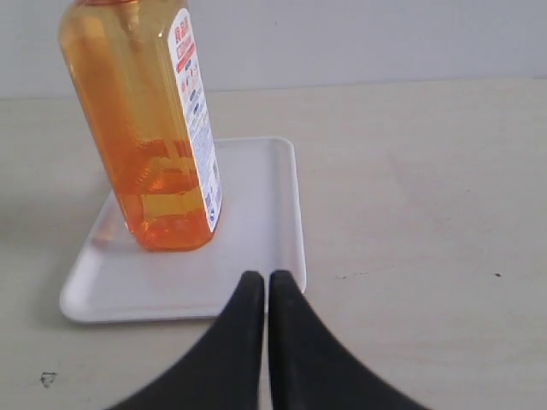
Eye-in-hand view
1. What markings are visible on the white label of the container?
The label bears printed text, with red lettering near its top and smaller print below.
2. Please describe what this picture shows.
A translucent orange bottle with a printed label stands on a shallow, pale tray on a light-coloured surface, with dark gripper fingers visible at the bottom edge.
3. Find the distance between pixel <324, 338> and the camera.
0.082 m
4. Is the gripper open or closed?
The gripper appears to be closed, as its two dark fingers are nearly touching.
